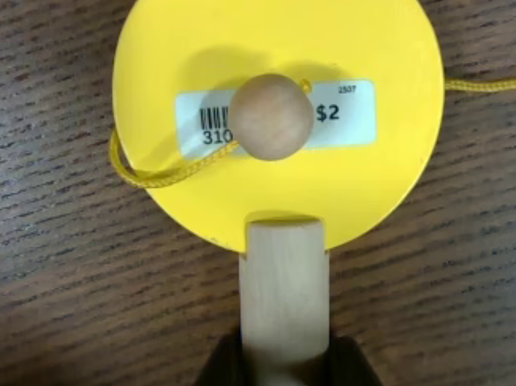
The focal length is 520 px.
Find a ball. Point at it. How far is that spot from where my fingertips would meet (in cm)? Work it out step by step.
Where the fingertips would meet: pixel (296, 359), depth ~ 9.5 cm
Ball: pixel (273, 119), depth ~ 6.9 cm
Ahead = object depth - fingertip depth = 6.9 - 9.5 = -2.6 cm
Right of the fingertips ~ -0.3 cm
Down from the fingertips ~ -4.2 cm
Distance = sqrt(ahead**2 + right**2 + down**2) = sqrt((-2.6)**2 + (-0.3)**2 + (-4.2)**2) = 4.9 cm
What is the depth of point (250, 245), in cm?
8.0
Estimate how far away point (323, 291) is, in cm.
8.2
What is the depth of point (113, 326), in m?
0.097
